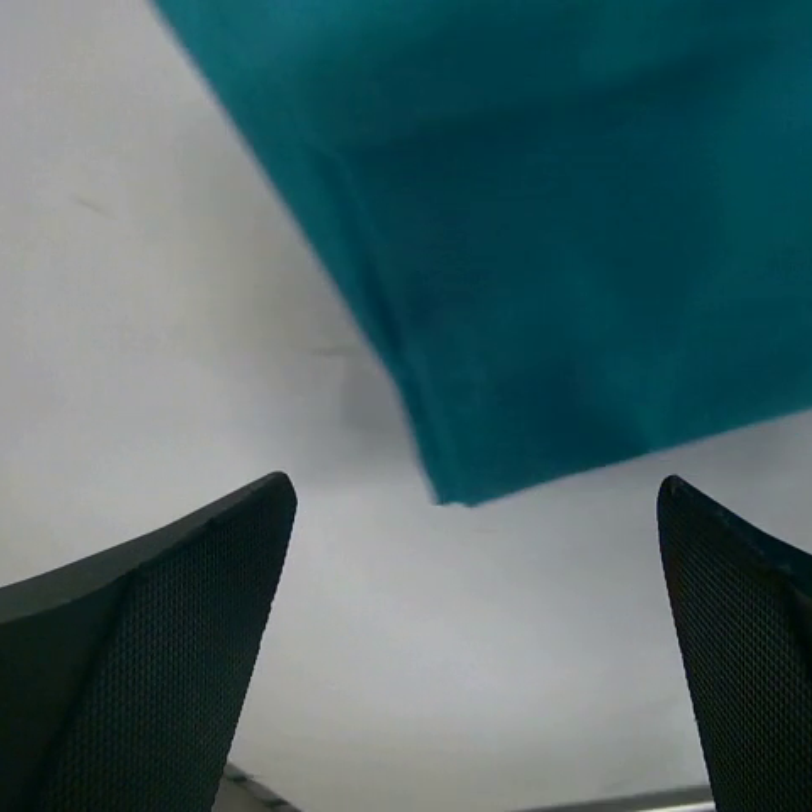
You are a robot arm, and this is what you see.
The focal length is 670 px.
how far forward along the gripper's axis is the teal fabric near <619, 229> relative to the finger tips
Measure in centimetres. 2.8 cm
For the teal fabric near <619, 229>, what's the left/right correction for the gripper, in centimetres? 3.0 cm to the right
